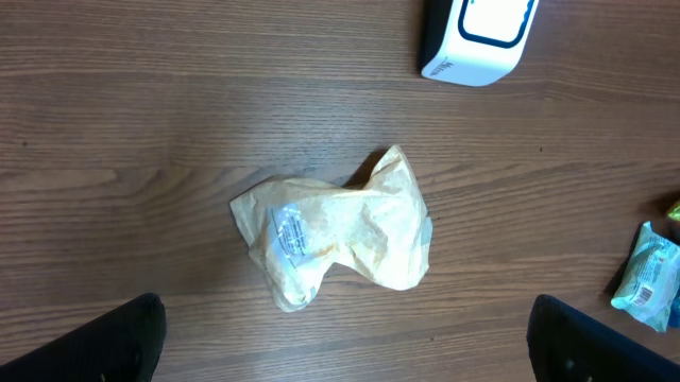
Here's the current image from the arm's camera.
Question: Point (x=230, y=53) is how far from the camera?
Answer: 33.7 cm.

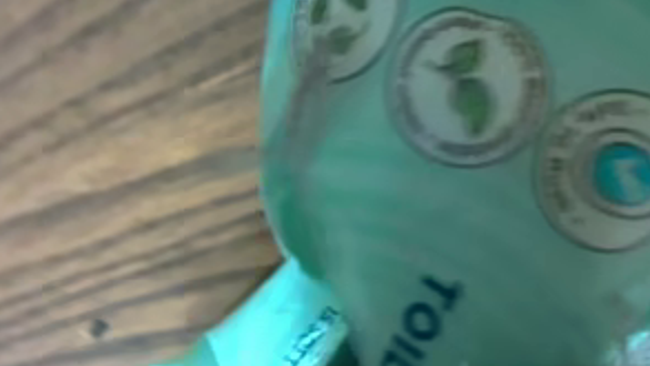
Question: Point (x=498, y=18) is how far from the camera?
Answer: 7.4 cm.

